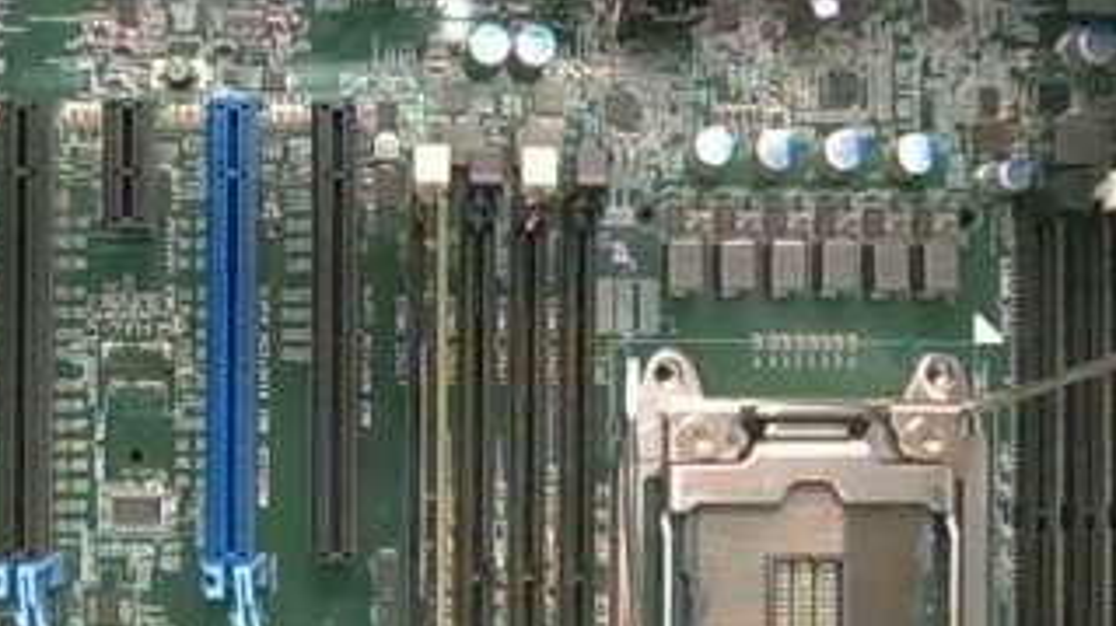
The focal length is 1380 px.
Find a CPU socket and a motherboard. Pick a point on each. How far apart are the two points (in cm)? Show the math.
CPU socket: at (802, 575), depth ~ 27.7 cm
Motherboard: at (446, 326), depth ~ 27.6 cm
Difference across the image ~ 8.8 cm
Depth difference = 27.7 - 27.6 = 0.1 cm
Straight-line distance = sqrt(difference across the image**2 + depth difference**2) = sqrt(8.8**2 + 0.1**2) = 8.8 cm
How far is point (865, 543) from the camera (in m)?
0.278
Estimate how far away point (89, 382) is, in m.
0.276
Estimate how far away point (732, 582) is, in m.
0.277
